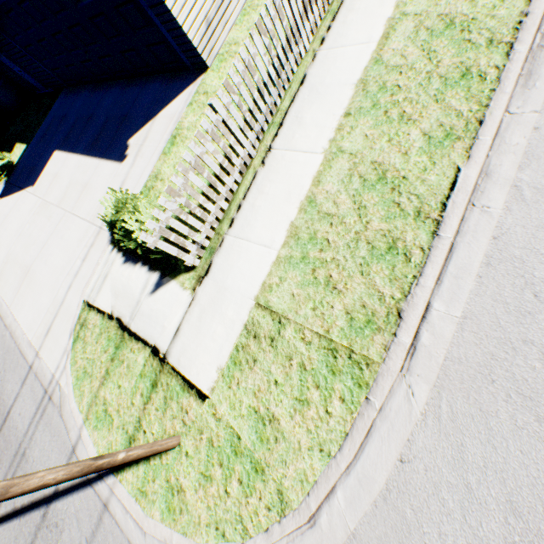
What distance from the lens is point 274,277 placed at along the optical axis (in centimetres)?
410

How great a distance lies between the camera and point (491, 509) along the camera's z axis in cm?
243

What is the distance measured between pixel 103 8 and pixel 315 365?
9.79 metres

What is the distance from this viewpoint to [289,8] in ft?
15.7

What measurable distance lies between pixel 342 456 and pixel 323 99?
5.40 meters

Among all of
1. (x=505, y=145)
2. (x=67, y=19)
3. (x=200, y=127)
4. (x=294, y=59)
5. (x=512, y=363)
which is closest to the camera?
(x=512, y=363)

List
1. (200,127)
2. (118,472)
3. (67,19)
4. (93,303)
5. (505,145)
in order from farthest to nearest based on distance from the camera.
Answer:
(67,19), (200,127), (93,303), (118,472), (505,145)

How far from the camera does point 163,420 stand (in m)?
4.19

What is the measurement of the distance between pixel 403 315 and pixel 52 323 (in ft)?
25.2

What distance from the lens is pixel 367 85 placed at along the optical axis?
4441mm

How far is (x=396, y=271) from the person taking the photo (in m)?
3.33

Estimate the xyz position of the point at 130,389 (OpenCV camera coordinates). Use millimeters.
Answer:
(-2445, 2034, 4699)

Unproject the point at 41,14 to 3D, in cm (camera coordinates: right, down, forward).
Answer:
(-696, -775, 820)

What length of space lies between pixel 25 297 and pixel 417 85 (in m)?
10.4

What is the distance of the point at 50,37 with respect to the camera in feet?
30.0

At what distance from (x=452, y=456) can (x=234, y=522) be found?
8.54ft

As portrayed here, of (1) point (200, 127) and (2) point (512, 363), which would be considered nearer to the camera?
(2) point (512, 363)

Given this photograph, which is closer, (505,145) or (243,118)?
(505,145)

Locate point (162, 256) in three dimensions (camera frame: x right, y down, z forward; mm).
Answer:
(-1987, -286, 4949)

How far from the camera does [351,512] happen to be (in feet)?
9.39

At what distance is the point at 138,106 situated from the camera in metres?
8.33

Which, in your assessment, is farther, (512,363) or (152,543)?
(152,543)

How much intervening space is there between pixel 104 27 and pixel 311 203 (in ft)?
27.4
